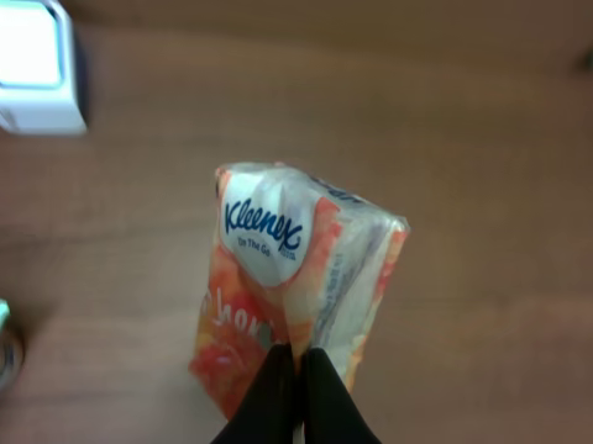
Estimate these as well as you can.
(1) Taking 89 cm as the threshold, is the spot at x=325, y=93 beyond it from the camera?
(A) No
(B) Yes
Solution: (A)
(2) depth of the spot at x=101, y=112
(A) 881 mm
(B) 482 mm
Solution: (B)
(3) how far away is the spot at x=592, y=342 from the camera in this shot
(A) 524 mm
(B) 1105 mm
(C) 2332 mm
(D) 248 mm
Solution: (A)
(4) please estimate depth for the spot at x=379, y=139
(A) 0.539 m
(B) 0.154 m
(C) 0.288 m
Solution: (A)
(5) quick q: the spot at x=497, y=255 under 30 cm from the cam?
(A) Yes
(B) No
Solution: (B)
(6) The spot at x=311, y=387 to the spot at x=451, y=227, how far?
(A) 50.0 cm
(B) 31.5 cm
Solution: (A)
